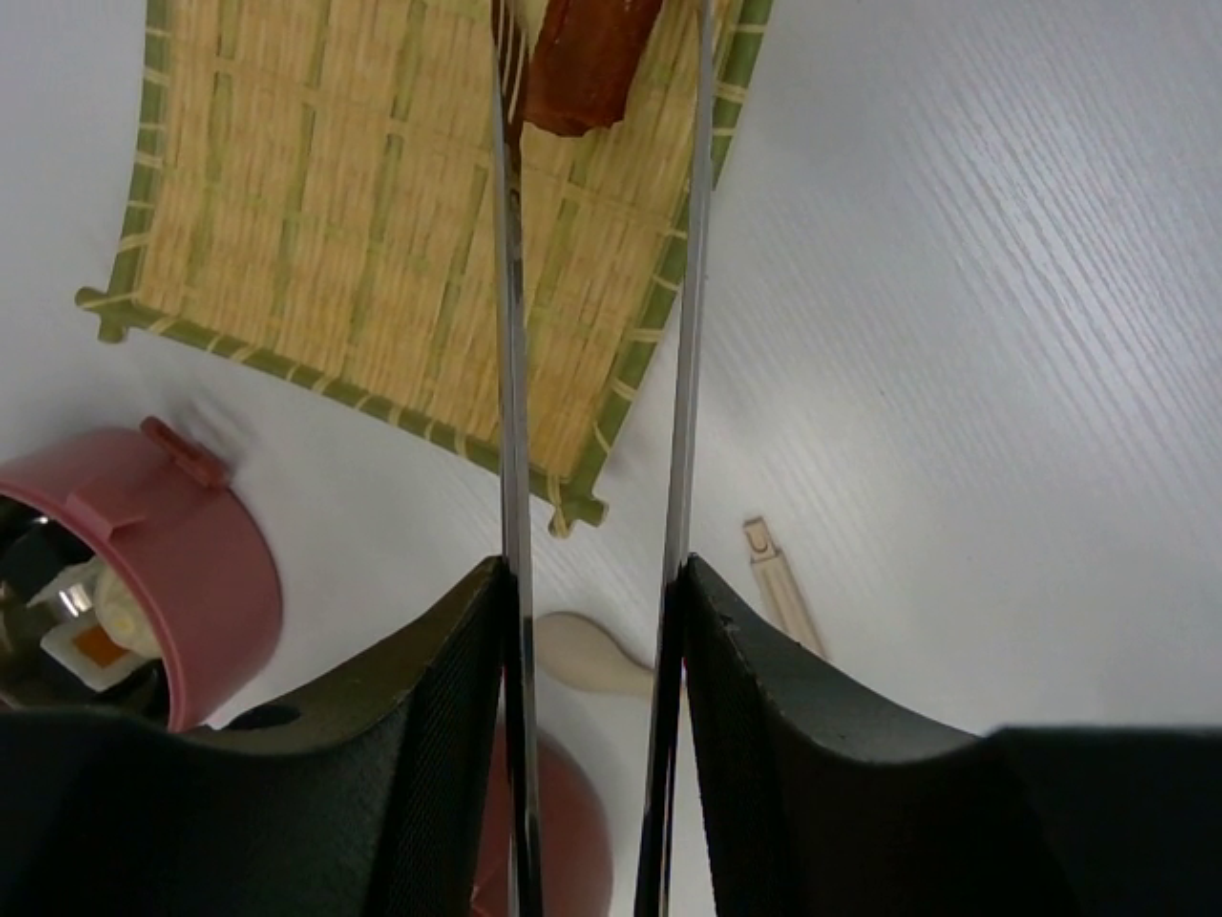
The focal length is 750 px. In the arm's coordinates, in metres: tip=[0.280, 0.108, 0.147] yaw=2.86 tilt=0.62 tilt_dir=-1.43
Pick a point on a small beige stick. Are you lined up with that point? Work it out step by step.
Small beige stick: pixel (783, 597)
Spot straight below the gripper: (701, 412)
Offset right in the image ≈ 0.035 m
Offset up in the image ≈ -0.072 m
Image right, in the arm's axes = (cos(yaw), sin(yaw)) = (cos(2.86), sin(2.86)) = (-0.961, 0.278)
Image up, in the arm's axes = (-sin(yaw), cos(yaw)) = (-0.278, -0.961)
Move = offset right × image right + offset up × image up = 0.035 × (-0.961, 0.278) + (-0.072) × (-0.278, -0.961) = (-0.014, 0.079) m
Target = tip + move = (0.280, 0.108) + (-0.014, 0.079) = (0.266, 0.187) m
Length of the move = √((-0.014)² + 0.079²) = 0.080 m
Lined up (within 0.02 m)? 0.080 ≥ 0.02, so no
